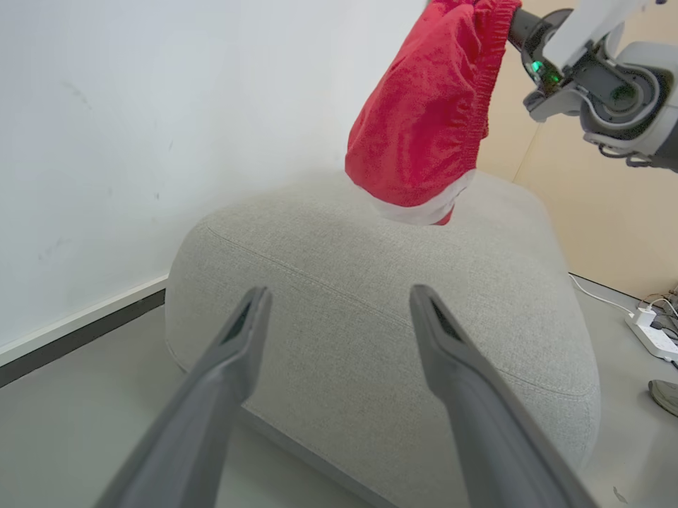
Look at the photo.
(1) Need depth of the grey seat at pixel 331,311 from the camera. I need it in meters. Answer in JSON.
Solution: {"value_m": 0.381}
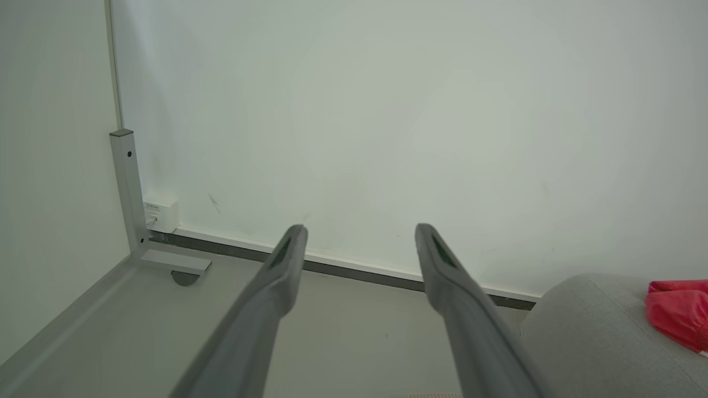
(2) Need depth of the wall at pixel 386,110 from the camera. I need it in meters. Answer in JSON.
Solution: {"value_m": 0.645}
